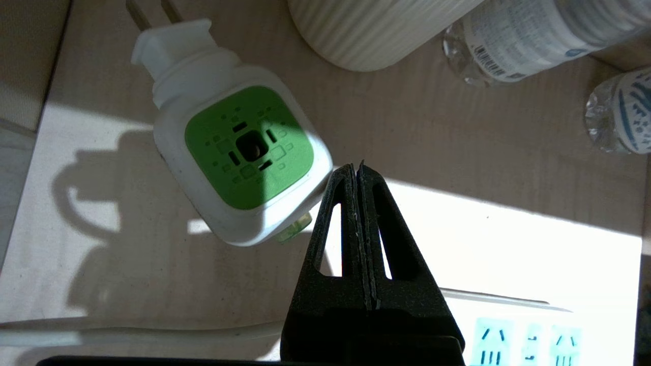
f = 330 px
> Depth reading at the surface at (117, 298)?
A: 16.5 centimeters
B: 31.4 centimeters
A
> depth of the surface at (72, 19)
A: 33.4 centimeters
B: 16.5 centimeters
B
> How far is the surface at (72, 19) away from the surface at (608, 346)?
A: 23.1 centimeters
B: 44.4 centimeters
B
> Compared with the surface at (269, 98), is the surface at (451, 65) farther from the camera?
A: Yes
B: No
A
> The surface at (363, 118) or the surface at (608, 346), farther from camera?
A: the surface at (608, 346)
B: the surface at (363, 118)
A
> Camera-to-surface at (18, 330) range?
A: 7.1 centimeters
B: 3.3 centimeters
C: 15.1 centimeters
C
